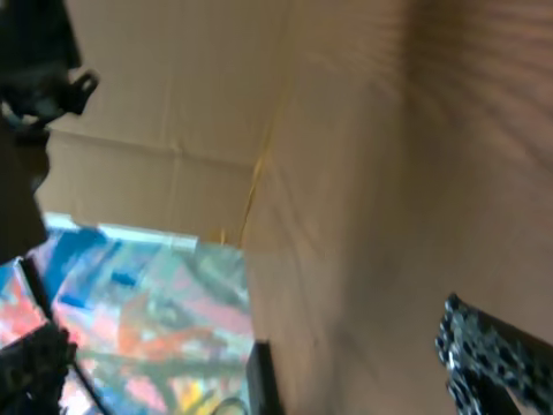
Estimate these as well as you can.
Pixel (383, 194) — depth? (Unit: centimetres) Spell it out. Thirty-two centimetres
So how far away from us is pixel (82, 37) in this picture? (Unit: centimetres) Spell it out. Sixty-three centimetres
How far away does pixel (107, 38) sit from the point where this was shot? (Unit: centimetres) Spell it out. Sixty-four centimetres
For this image, determine the depth of pixel (247, 200). (Unit: centimetres) Spell it out. Eighty-four centimetres
Could you estimate how far pixel (42, 270) is from the camera? (Unit: centimetres) Spell it out. Eighty-five centimetres
Pick the farther one: pixel (67, 105) or pixel (376, 98). Pixel (376, 98)
how far apart pixel (67, 105) and pixel (82, 37)
(Unit: centimetres) Spell it out. Forty-four centimetres
